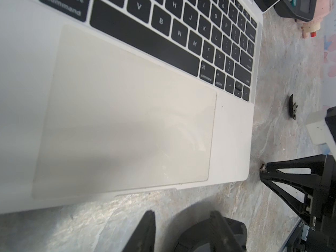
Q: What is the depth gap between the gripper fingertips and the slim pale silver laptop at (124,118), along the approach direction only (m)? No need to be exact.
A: roughly 0.04 m
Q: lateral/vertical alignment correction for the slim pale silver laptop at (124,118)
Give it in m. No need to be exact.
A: 0.04 m to the left / 0.03 m up
